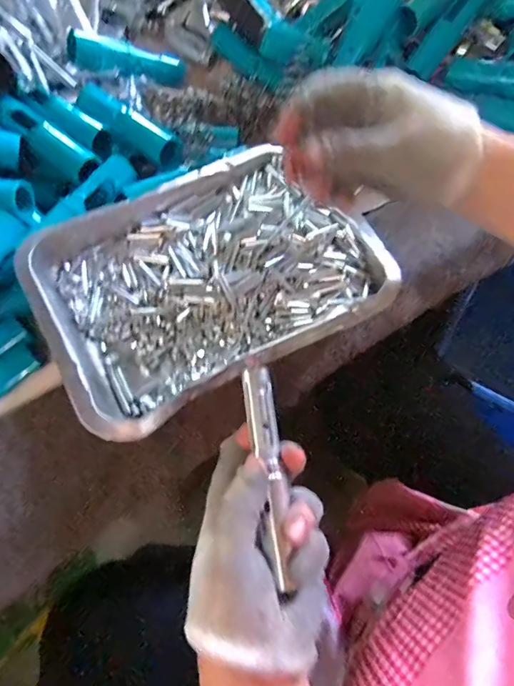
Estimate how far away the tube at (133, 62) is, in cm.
45.0
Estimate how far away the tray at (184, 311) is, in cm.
33.8
